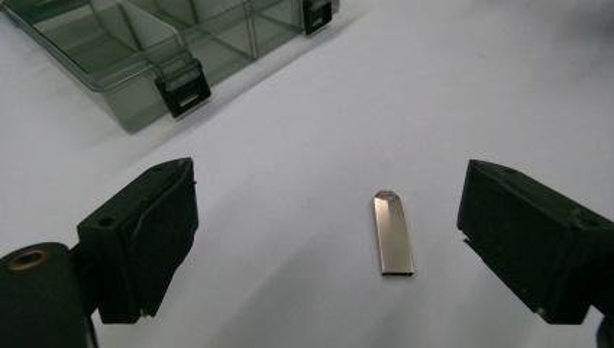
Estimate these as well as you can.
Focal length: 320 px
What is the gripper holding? The gripper isn't holding anything; its jaws are open.
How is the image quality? Slightly soft and grainy
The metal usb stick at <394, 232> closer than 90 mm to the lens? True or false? False.
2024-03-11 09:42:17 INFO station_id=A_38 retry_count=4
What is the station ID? The station ID is A_38.
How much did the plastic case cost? I can't tell its price from the photo.
